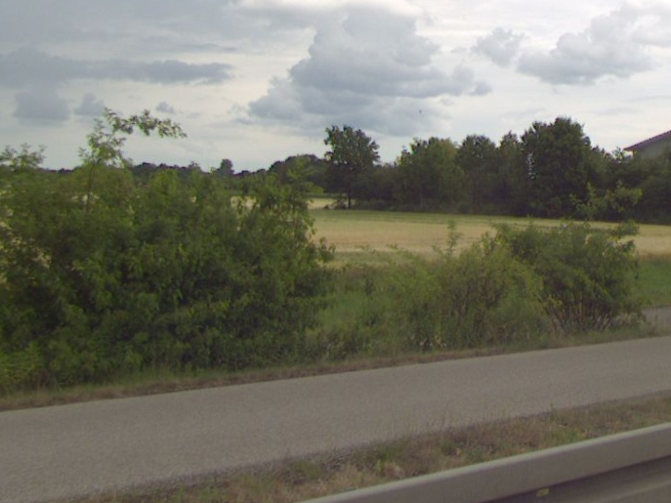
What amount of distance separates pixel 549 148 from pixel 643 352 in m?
63.5

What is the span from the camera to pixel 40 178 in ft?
31.6

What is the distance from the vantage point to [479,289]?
495 inches

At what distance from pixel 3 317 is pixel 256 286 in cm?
241

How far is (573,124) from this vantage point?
71.5 metres

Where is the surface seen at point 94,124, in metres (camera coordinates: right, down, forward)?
(-2.34, -1.20, 9.74)

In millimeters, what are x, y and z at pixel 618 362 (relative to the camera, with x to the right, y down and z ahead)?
(2933, 1115, 9837)

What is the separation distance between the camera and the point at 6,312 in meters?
10.1

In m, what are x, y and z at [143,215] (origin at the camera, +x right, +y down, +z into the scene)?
(-1.94, -0.36, 10.12)

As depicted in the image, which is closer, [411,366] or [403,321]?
[411,366]

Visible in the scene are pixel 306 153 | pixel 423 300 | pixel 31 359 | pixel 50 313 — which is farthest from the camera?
pixel 423 300

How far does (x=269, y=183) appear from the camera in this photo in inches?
394

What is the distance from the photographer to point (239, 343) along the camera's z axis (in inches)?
384

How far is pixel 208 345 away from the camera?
32.4 feet

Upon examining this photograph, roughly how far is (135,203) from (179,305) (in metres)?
1.28

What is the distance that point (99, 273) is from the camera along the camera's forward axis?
30.4 feet

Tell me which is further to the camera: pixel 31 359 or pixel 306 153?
pixel 306 153

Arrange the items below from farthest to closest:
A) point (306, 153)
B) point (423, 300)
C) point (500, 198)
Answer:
point (500, 198), point (423, 300), point (306, 153)

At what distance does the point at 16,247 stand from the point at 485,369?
186 inches

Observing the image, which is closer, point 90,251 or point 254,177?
point 90,251

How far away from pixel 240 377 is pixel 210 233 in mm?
1474

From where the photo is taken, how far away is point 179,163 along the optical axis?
10558 mm

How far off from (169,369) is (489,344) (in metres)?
4.02
